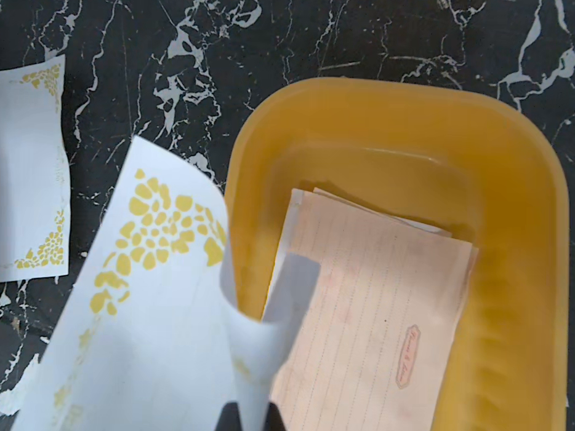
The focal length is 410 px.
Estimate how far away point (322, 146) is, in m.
0.268
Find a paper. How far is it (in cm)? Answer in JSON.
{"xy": [21, 94], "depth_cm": 30.1}
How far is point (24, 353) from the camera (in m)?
0.274
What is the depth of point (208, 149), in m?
0.285
